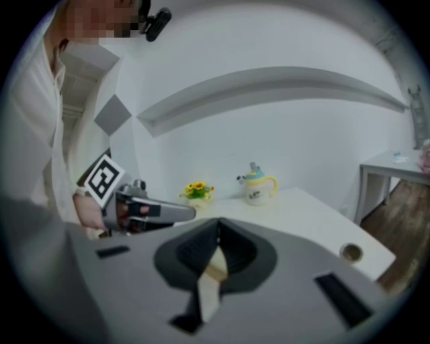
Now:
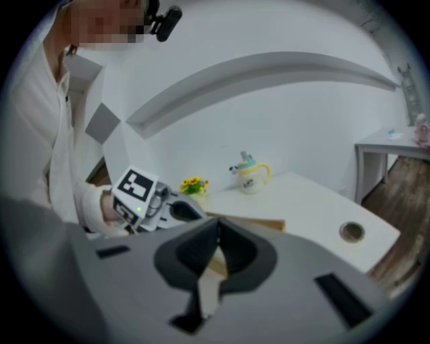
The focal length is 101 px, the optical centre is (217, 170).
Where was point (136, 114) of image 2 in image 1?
[148, 111]
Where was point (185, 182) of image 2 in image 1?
[190, 186]
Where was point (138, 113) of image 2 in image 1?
[150, 111]
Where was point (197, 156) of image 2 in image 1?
[205, 161]
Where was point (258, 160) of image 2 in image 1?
[266, 173]
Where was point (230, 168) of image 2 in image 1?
[238, 178]
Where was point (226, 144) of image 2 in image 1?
[236, 152]
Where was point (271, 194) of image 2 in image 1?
[276, 208]
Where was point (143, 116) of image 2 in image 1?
[155, 114]
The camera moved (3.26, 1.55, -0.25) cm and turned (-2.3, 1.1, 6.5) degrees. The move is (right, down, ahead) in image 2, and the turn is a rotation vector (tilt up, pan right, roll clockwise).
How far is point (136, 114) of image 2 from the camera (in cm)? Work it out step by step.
In image 1: (148, 111)
Lens distortion: too large to triangulate
Depth ~ 53.4 cm
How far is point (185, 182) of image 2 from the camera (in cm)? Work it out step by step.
In image 1: (190, 186)
Lens distortion: small
With the camera's turn undone = (190, 186) rotated by (2.3, -1.1, -6.5) degrees = (190, 185)
Disparity in x = 190 - 185 = 5 px, too small to triangulate
Depth ~ 55.5 cm
